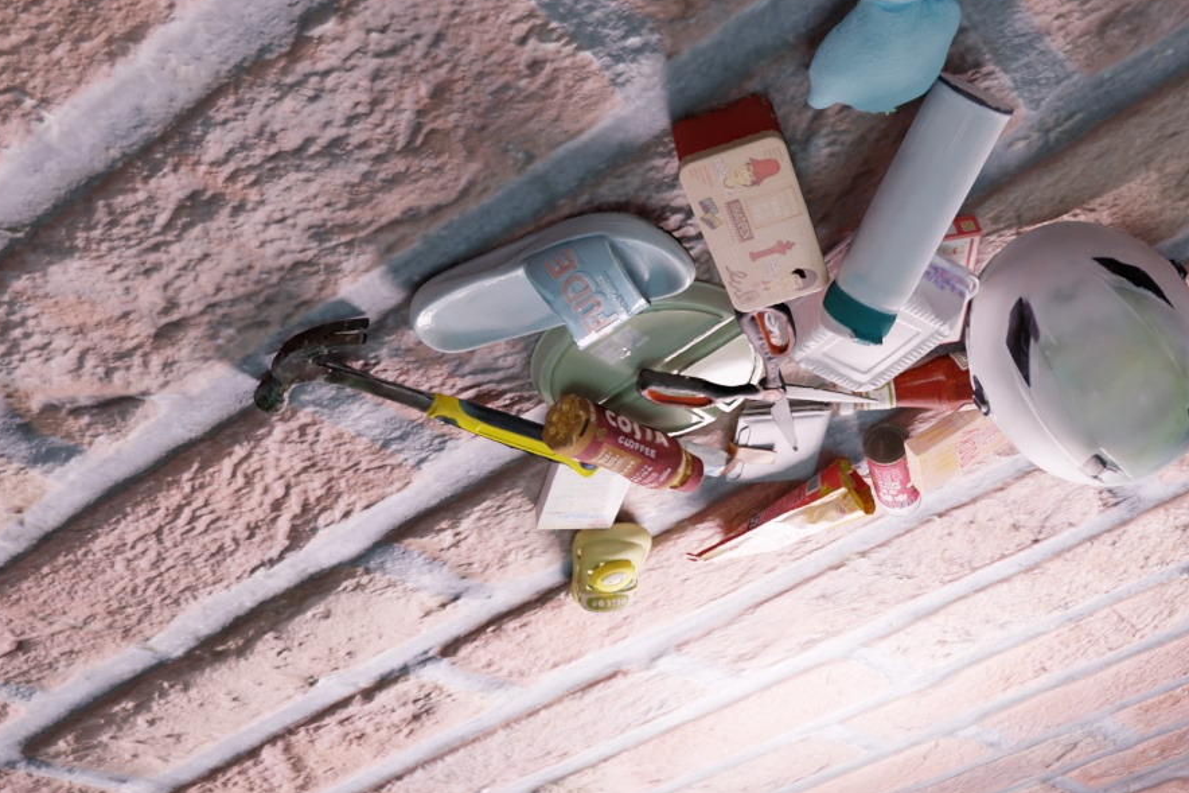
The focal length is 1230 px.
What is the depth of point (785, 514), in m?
1.377
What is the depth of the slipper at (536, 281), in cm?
102.9
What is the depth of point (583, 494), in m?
1.294
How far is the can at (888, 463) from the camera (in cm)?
139.1
